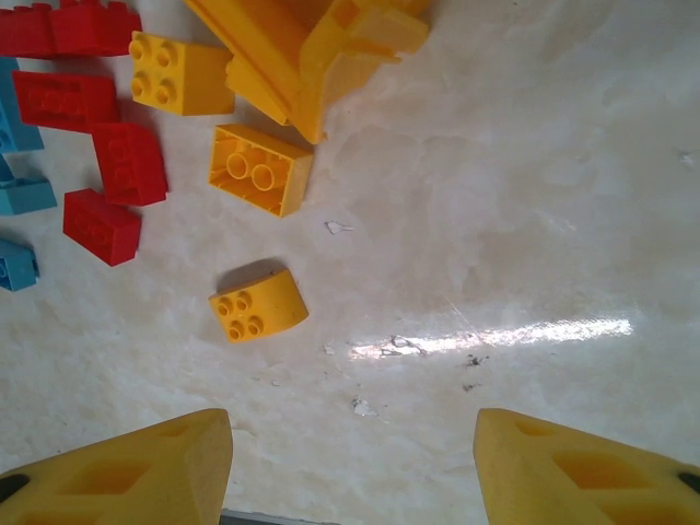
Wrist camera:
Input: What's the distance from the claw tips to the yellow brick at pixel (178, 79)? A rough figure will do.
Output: 18 centimeters away.
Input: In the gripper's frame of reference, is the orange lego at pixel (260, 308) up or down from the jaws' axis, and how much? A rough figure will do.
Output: Move 6 centimeters down.
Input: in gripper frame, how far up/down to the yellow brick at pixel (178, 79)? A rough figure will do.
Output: Move the gripper 6 centimeters up.
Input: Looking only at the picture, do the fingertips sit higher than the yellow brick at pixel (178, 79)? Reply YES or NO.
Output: NO.
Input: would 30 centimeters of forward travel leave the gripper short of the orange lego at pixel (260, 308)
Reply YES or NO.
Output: NO.
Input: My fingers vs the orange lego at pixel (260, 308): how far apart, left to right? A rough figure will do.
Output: 5 centimeters left, more or less.
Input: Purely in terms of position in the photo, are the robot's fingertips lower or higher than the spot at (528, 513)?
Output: In the photo, the robot's fingertips appear higher than the spot at (528, 513).
